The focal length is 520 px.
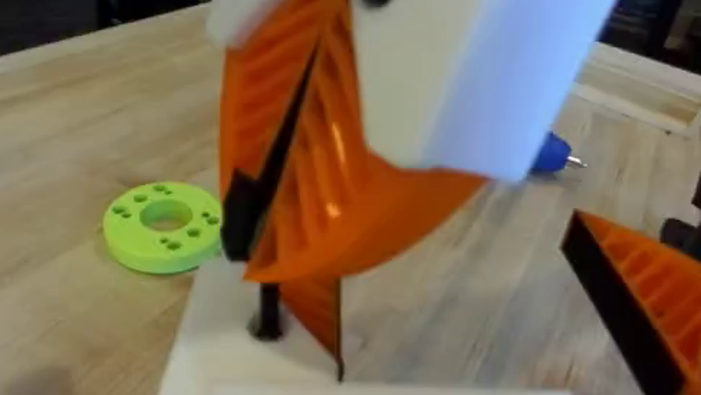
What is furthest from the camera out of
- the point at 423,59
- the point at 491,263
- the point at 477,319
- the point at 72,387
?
the point at 491,263

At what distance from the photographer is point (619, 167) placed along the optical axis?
61.0 cm

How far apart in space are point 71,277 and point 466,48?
341 mm

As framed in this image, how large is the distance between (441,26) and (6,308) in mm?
340

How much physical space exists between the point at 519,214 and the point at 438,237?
3.87 inches

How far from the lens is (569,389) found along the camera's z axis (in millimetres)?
344

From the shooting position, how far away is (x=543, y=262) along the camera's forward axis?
1.461 ft

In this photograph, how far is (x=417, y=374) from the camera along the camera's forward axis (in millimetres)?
333

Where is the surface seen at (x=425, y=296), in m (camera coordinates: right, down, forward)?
(0.056, 0.073, 0.389)

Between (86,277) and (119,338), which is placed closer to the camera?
(119,338)

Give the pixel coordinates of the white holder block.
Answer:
(234,377)

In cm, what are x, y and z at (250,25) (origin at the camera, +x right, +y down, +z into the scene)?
(-2.8, -4.8, 14.4)

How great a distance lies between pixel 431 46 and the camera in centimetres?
9.2

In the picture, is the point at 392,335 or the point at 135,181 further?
the point at 135,181

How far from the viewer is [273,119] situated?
144mm

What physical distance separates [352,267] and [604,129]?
0.652m

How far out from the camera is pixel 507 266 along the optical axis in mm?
434

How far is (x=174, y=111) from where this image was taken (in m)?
0.544
